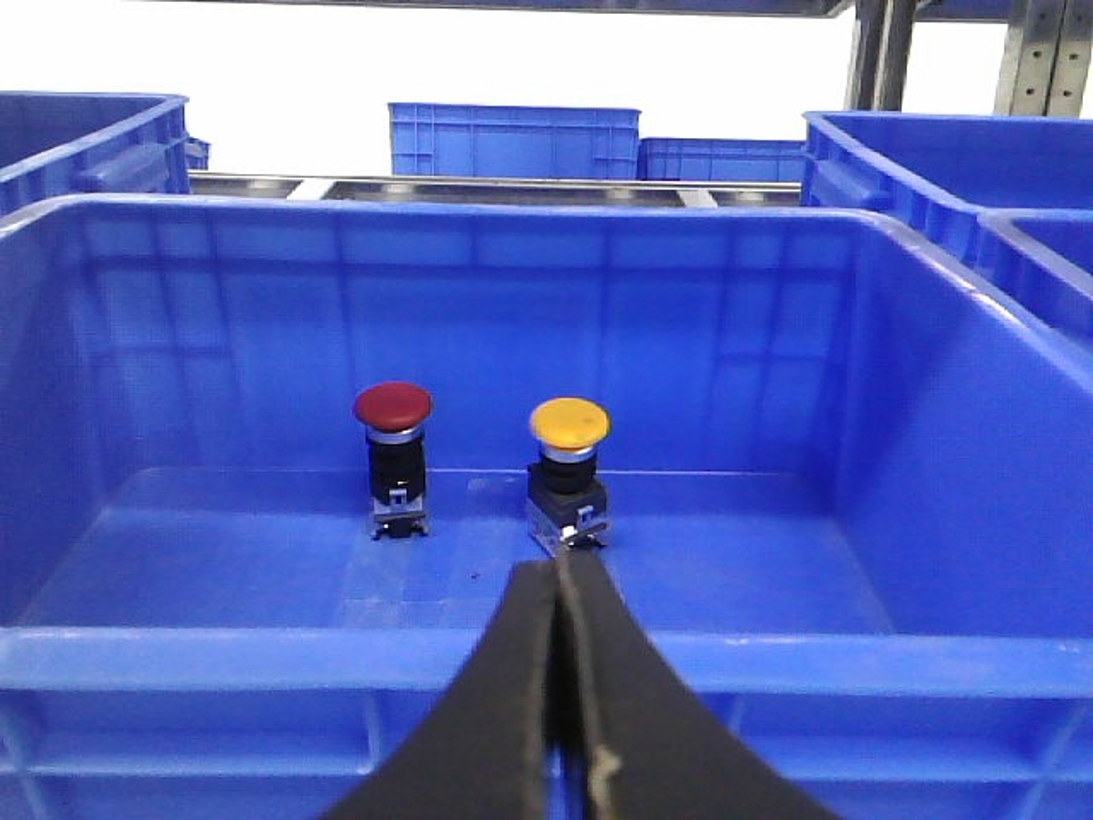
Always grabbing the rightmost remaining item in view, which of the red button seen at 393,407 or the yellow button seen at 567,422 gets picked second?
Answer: the red button
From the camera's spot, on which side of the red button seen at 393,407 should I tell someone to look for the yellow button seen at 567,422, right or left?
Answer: right
